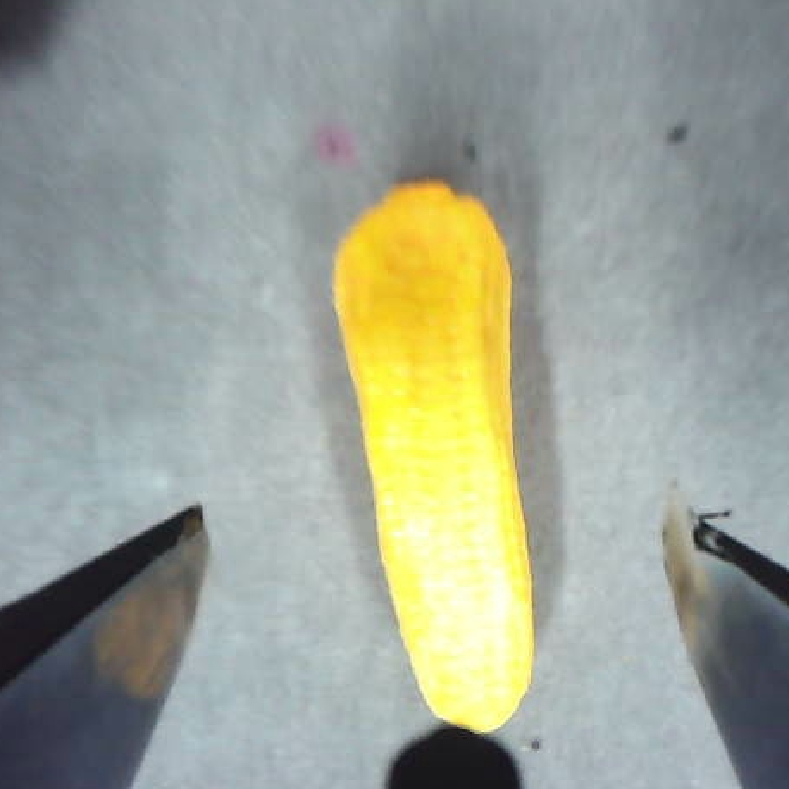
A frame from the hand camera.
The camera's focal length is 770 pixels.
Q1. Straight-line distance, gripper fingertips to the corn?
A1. 4.1 cm away.

